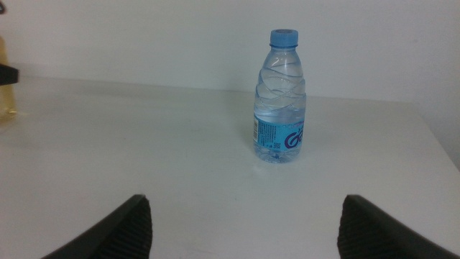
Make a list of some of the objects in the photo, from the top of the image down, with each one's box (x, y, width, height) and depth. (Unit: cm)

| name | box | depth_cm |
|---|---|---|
| clear plastic water bottle | [254, 29, 52, 134] | 38.1 |
| yellow plastic bottle | [0, 37, 17, 86] | 55.4 |

